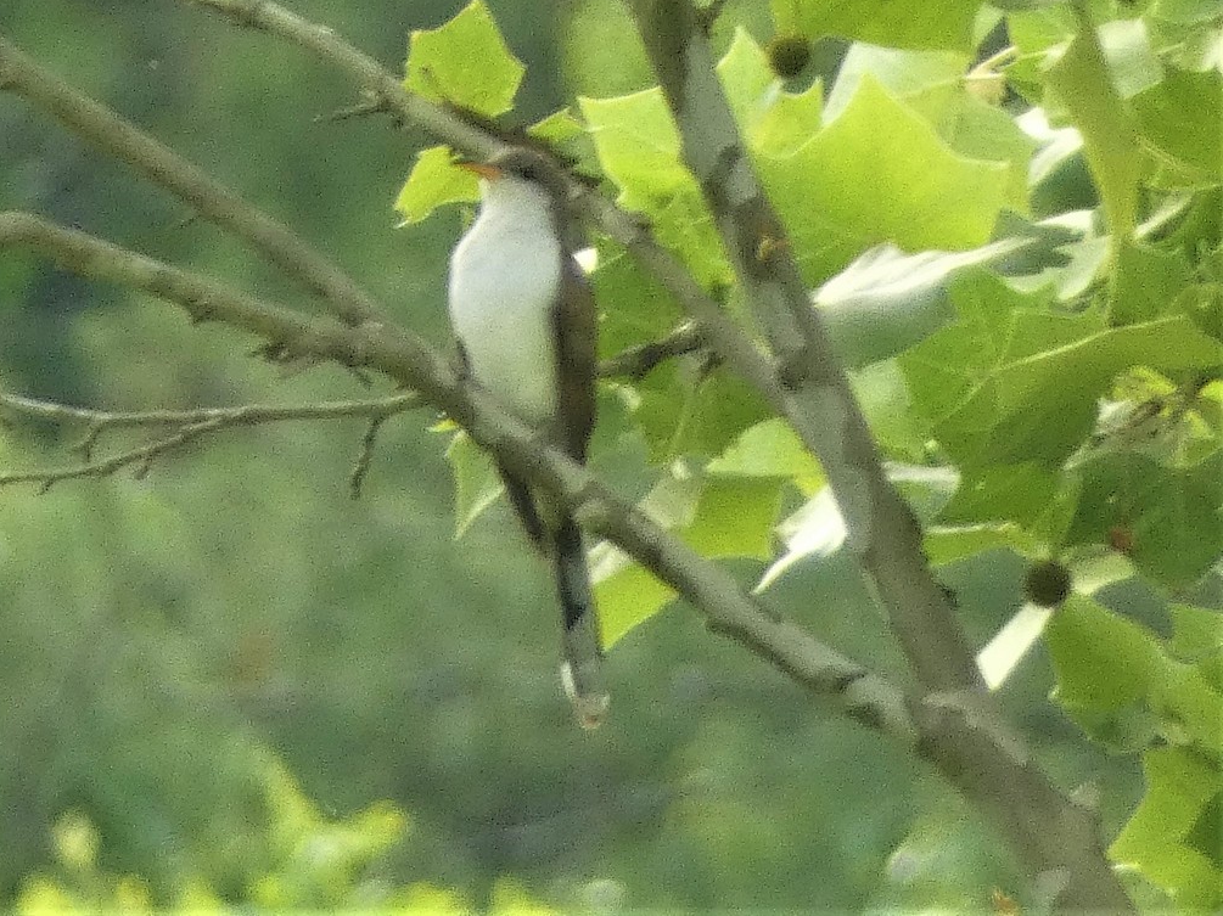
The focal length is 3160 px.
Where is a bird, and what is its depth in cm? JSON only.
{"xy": [536, 371], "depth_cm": 141.3}
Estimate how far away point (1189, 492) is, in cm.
92.3
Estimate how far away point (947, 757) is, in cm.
87.4
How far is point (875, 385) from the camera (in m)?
0.973
